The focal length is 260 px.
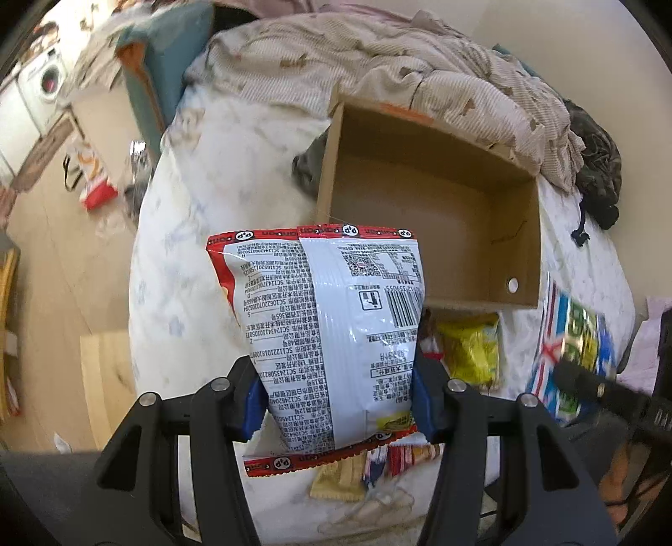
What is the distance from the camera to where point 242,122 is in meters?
0.386

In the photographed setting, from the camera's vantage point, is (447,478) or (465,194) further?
(465,194)

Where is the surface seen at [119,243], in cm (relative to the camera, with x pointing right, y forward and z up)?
(-78.4, 68.5, 9.3)

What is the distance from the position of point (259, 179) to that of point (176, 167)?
138mm

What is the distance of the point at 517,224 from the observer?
295 millimetres

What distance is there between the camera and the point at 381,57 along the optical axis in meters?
0.452

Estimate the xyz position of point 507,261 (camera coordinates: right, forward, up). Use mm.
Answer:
(242, 313, 12)

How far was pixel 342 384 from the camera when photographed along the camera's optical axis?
0.081 meters

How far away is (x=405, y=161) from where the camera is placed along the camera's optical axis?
1.010ft

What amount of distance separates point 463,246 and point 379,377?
308 millimetres

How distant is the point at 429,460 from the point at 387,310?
256 mm

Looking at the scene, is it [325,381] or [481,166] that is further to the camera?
[481,166]

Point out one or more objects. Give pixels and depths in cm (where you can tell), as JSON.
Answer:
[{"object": "crumpled beige blanket", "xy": [420, 72], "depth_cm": 42.7}, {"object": "white floral sheet", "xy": [201, 210], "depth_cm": 29.7}, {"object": "yellow bag", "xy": [471, 349], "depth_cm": 25.2}, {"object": "blue bag", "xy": [576, 353]}]

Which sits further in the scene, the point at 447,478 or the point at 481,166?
the point at 481,166

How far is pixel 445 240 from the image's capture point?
0.329 meters

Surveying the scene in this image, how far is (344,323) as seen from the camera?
87 millimetres

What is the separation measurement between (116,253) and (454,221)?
39.72 inches

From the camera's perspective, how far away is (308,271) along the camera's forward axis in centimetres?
9.2
